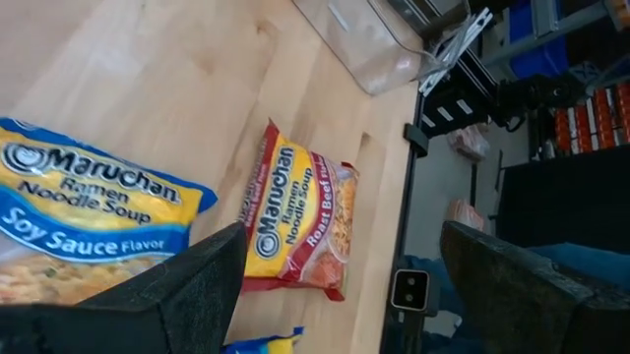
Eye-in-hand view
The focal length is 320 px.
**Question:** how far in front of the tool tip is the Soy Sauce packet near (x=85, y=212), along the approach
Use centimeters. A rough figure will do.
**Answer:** around 7 centimeters

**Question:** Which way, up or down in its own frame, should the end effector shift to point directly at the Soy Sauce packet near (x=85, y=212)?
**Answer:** down

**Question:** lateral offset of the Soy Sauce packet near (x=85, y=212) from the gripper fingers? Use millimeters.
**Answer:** left 148 millimeters

